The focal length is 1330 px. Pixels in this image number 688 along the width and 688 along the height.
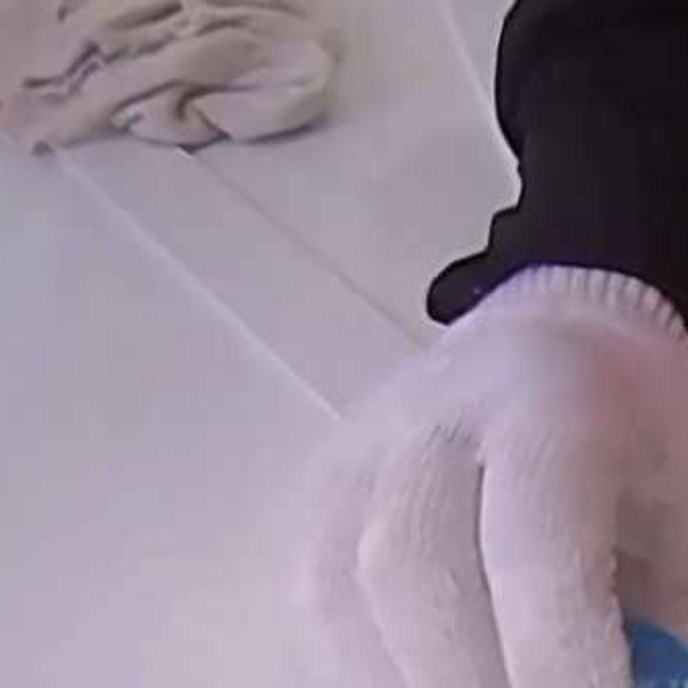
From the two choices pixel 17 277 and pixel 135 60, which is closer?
pixel 17 277

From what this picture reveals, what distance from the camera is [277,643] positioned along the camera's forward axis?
1.028 feet

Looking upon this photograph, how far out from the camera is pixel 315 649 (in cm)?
30.1

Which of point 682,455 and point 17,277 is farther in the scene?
point 17,277

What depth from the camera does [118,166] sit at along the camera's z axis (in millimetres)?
508

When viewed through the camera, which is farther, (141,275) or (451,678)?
(141,275)

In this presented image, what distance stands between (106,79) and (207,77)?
3.8 centimetres

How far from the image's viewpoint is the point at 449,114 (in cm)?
54.7

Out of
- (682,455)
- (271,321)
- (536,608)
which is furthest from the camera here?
(271,321)

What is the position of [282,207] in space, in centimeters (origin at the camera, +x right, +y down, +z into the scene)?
(-2.3, -4.9, 49.7)

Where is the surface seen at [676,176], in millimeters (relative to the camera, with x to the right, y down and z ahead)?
(91, -45, 369)

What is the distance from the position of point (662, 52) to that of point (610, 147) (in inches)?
1.13

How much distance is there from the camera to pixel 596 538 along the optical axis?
23.6cm

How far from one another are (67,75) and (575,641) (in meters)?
0.363

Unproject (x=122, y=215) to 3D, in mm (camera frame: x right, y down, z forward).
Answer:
(-79, -45, 487)

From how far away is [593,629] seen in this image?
229 millimetres

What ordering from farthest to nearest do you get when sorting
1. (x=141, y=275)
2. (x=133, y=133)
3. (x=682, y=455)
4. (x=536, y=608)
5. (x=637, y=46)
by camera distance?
(x=133, y=133)
(x=141, y=275)
(x=637, y=46)
(x=682, y=455)
(x=536, y=608)

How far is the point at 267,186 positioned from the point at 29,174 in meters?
0.089

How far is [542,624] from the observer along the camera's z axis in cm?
23.0

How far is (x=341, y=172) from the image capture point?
1.711ft

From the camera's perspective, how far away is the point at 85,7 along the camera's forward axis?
53.1cm
